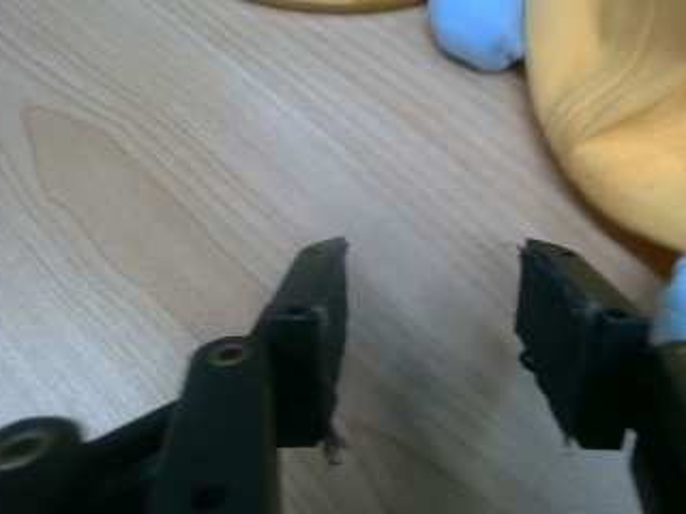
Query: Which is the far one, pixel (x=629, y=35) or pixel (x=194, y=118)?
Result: pixel (x=194, y=118)
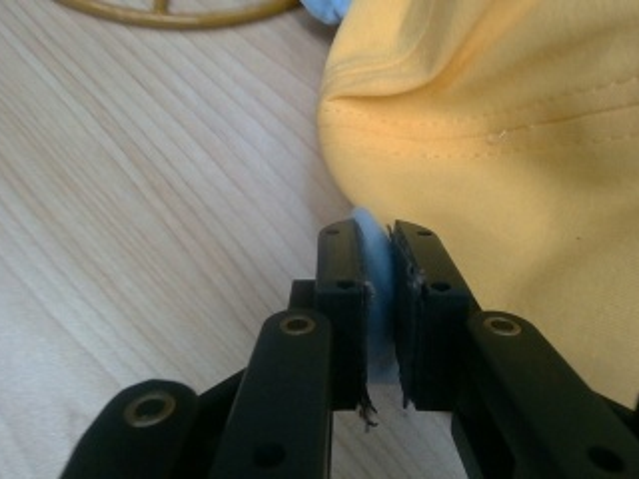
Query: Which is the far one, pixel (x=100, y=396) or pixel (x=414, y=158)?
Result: pixel (x=414, y=158)
